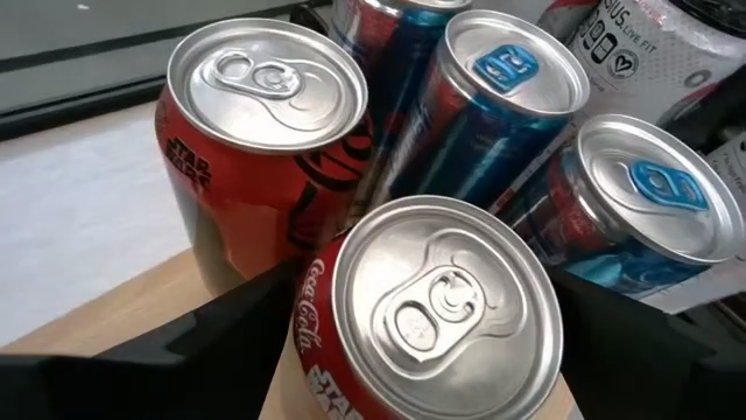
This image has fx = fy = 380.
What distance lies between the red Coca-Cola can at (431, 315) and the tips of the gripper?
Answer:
3.5cm
